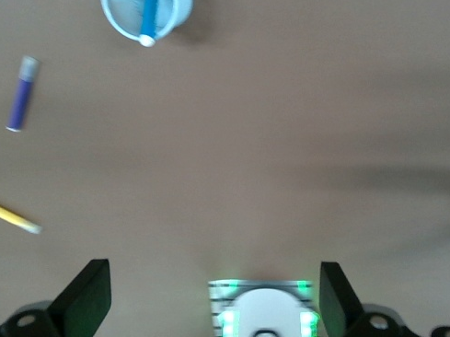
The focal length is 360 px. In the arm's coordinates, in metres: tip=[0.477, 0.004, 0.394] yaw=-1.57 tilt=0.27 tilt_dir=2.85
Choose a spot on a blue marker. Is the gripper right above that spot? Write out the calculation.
Blue marker: pixel (151, 2)
Going straight down, the gripper lands at: (253, 81)
Offset right in the picture ≈ -0.120 m
Offset up in the picture ≈ 0.114 m
Picture right, in the arm's axes = (cos(yaw), sin(yaw)) = (cos(-1.57), sin(-1.57)) = (0.001, -1.000)
Picture up, in the arm's axes = (-sin(yaw), cos(yaw)) = (1.000, 0.001)
Move = offset right * picture right + offset up * picture up = -0.120 * (0.001, -1.000) + 0.114 * (1.000, 0.001) = (0.114, 0.120) m
New position = tip + move = (0.477, 0.004) + (0.114, 0.120) = (0.591, 0.124) m
Distance to move = sqrt(0.114^2 + 0.120^2) = 0.166 m
Lined up (within 0.02 m)? 0.166 >= 0.02, so no
